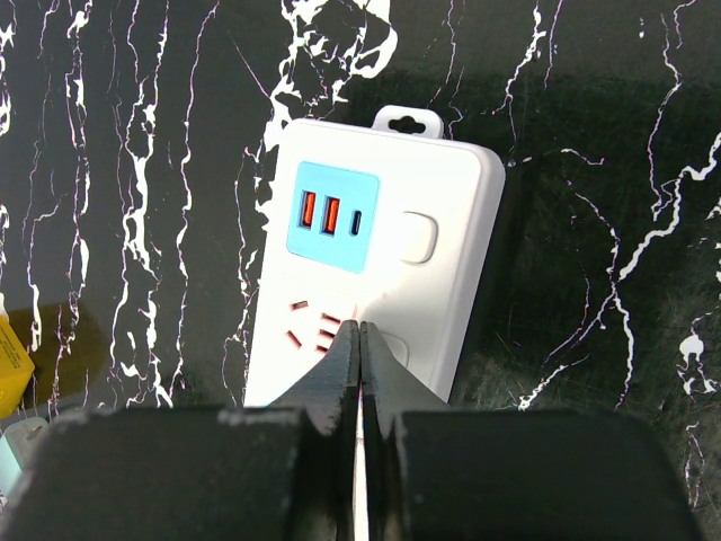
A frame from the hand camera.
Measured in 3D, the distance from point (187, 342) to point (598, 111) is 9 inches.
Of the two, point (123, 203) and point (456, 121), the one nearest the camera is point (456, 121).
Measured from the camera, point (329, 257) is 6 inches away.
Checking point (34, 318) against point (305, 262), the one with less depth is point (305, 262).
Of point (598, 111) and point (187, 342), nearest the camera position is point (598, 111).
